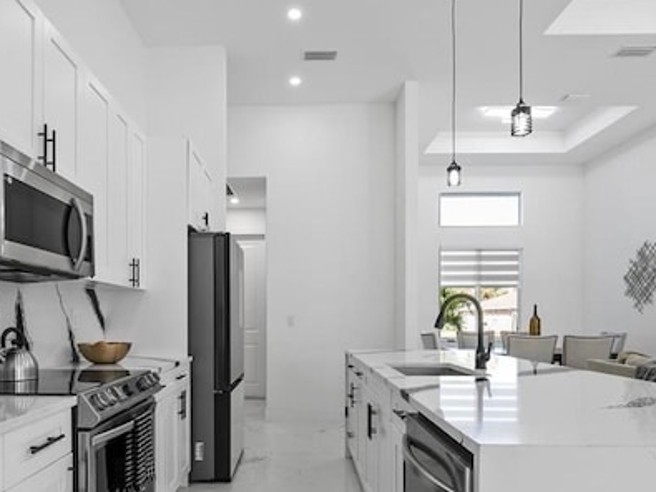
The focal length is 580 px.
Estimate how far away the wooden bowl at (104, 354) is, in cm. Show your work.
Edge pixels: (77, 348), (131, 348)
Physical span ≈ 29.8 cm
Apparent span = 131 - 77 = 54 px
Depth = focal length · physical span / apparent span = 580 · 29.8 / 54 = 320.1 cm
